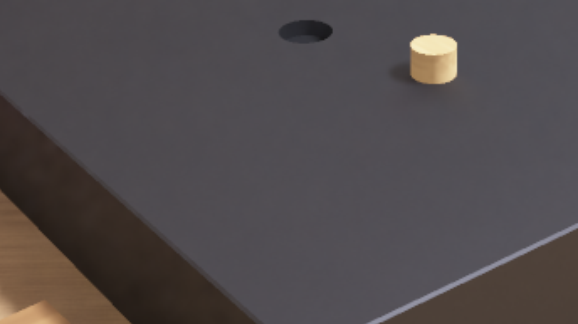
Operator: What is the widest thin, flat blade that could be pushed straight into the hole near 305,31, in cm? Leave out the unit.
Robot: 1.2
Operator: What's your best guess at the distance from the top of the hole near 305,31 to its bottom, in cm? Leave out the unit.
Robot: 0.4
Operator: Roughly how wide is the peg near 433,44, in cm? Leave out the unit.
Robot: 0.9
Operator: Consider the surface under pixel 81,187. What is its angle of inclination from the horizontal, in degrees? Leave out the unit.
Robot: 90
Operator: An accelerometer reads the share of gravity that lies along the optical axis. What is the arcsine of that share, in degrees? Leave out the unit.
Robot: 31
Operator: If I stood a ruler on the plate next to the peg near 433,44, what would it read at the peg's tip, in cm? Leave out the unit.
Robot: 0.6
